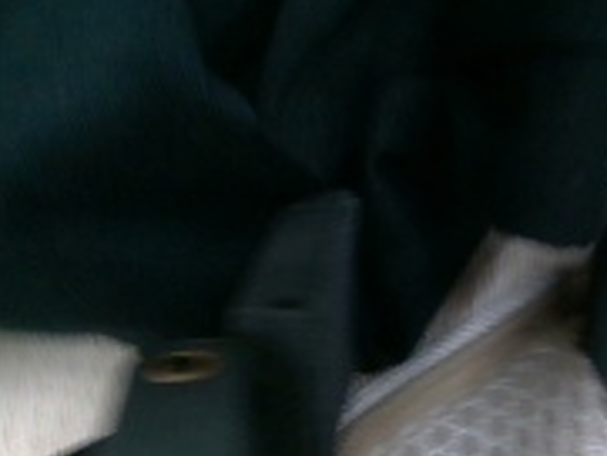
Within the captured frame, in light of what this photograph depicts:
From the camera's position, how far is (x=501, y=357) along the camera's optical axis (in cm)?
9.9

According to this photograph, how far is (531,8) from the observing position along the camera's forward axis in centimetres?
8.7

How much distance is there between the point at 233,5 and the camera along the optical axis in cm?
10.2

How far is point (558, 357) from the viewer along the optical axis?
98 mm

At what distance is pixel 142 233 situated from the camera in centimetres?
9.8

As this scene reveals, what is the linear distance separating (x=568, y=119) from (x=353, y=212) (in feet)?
0.097

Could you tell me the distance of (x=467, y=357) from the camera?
0.099 meters

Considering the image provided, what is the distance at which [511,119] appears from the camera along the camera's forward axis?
0.091 meters

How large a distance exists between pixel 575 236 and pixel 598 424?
0.028m

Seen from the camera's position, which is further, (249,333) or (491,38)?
(491,38)

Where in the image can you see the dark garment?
[132,65]

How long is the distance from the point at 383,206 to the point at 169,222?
2.8 centimetres

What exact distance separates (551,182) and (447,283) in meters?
0.022

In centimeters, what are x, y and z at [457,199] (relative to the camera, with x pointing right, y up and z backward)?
(2.1, 0.4, -9.8)

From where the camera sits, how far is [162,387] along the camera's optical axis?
0.065m

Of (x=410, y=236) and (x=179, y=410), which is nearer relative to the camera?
(x=179, y=410)

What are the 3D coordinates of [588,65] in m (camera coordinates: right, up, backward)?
(0.035, 0.020, -0.085)
